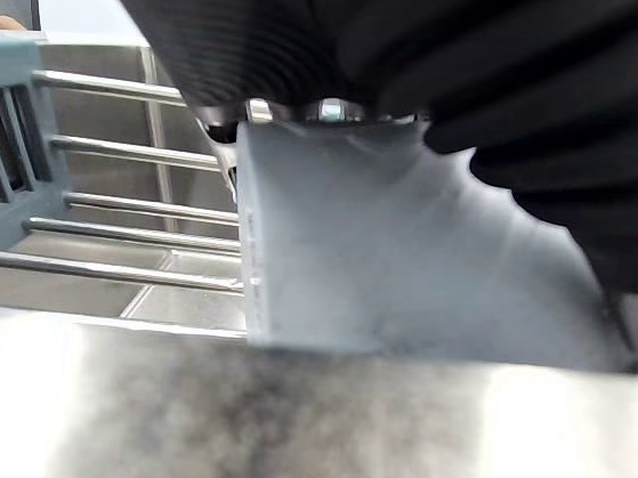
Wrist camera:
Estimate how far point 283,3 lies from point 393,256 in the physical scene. about 55mm
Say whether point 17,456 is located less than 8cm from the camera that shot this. yes
